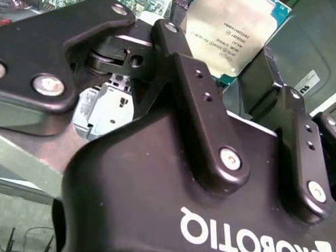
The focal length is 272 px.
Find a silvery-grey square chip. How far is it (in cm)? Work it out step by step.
Position in the image: (234, 21)
Endpoints: (190, 0), (261, 48)
Apparent size = sqrt((261 - 190)^2 + (48 - 0)^2) = 86 px
Physical size: about 4.1 cm
Distance = focal length * physical size / apparent size = 272 * 4.1 / 86 = 13.0 cm
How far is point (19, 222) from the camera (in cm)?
299.8
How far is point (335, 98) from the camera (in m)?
0.18
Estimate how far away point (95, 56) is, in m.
0.09
